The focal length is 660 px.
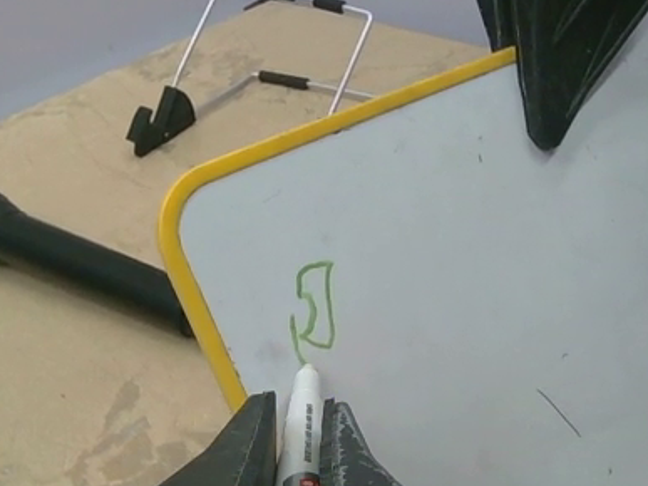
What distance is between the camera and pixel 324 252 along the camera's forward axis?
208 mm

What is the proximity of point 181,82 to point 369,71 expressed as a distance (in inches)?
7.43

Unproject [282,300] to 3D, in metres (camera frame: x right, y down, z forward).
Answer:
(-0.013, 0.018, 0.200)

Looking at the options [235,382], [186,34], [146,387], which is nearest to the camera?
[235,382]

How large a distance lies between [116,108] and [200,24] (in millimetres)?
169

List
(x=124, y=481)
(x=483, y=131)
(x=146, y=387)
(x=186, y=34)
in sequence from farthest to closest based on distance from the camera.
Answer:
(x=186, y=34), (x=146, y=387), (x=124, y=481), (x=483, y=131)

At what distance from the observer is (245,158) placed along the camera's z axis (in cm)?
19.6

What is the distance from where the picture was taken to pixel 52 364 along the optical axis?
0.37m

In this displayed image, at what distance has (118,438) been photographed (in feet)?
1.08

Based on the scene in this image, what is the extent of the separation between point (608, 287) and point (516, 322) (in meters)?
0.05

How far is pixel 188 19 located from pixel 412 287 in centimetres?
66.2

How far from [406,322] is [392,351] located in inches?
0.43

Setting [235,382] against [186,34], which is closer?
[235,382]

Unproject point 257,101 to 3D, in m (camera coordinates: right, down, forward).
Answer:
(-0.063, -0.132, 0.632)

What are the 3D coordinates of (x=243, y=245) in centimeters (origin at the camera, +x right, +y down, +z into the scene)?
(-2.4, 0.1, 19.5)

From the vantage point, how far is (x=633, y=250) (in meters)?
0.28

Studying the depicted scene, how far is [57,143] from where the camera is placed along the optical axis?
1.924 ft

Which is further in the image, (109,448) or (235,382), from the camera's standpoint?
(109,448)

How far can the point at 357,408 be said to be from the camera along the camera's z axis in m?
0.21

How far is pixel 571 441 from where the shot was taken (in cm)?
25.5

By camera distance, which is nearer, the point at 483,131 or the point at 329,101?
the point at 483,131

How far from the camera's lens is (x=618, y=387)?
0.883 feet

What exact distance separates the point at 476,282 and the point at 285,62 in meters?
0.52
